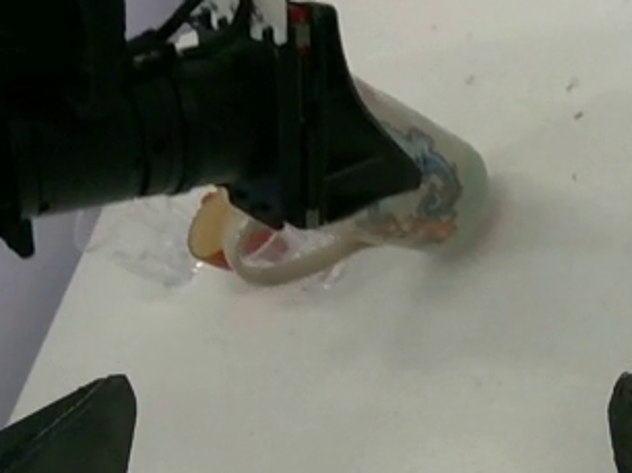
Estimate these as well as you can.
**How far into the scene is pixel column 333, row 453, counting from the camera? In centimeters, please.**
50.8 cm, roughly.

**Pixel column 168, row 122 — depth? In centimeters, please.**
About 33.0 cm.

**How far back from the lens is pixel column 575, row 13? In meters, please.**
Looks like 0.552 m.

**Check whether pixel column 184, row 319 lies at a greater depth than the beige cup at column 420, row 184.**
Yes.

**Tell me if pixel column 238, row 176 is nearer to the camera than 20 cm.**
No.

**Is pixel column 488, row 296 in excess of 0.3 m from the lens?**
Yes.

